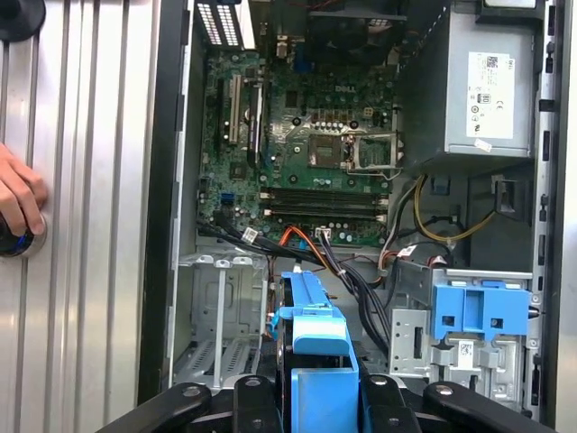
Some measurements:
I'm about to grab the white sticker @ column 491, row 71. How wide is it in cm? Leave out the unit.
4.3

Give me the longest visible dimension of the white sticker @ column 491, row 71. (Unit: cm) Leave out the unit.
7.7

From the camera, how far is the blue bracket @ column 489, row 310 in cm? Leave out the unit.
30.6

Estimate the true distance between the white sticker @ column 491, row 71 and the grey box @ column 437, row 87. (Unit: cm) Leave out the unit.
4.7

